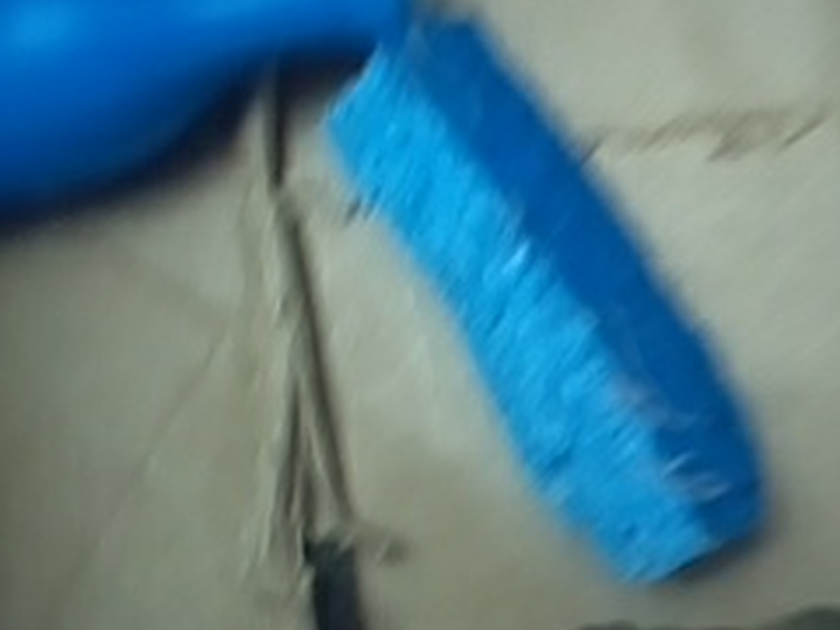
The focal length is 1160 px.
- From the viewpoint of someone looking back toward the camera, is the blue sponge on their right or left?
- Left.
- Is less or more of the blue sponge found on the photo's right half than on its left half?
- More.
